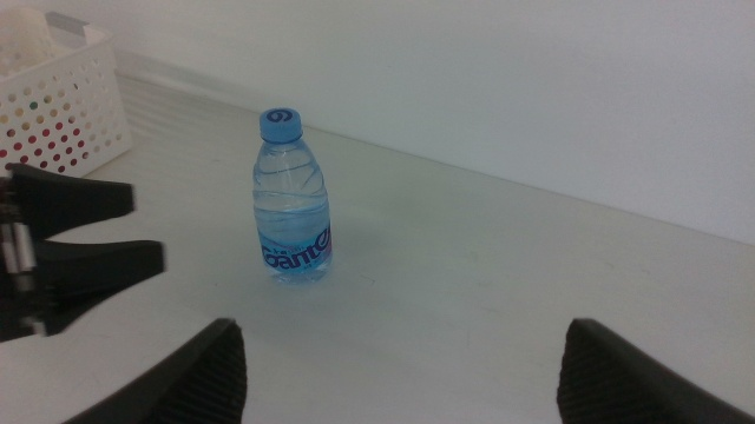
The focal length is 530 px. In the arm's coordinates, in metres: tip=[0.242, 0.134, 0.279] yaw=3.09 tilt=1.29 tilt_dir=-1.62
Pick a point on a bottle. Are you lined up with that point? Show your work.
Bottle: pixel (291, 210)
Where the gripper would land, going straight down: below the image
Offset right in the image ≈ -0.080 m
Offset up in the image ≈ 0.277 m
Image right, in the arm's axes = (cos(yaw), sin(yaw)) = (cos(3.09), sin(3.09)) = (-0.999, 0.052)
Image up, in the arm's axes = (-sin(yaw), cos(yaw)) = (-0.052, -0.999)
Move = offset right × image right + offset up × image up = -0.080 × (-0.999, 0.052) + 0.277 × (-0.052, -0.999) = (0.066, -0.281) m
Target = tip + move = (0.242, 0.134) + (0.066, -0.281) = (0.308, -0.147) m
Distance to move = √(0.066² + (-0.281)²) = 0.289 m
Lined up (within 0.02 m)? 0.289 ≥ 0.02, so no
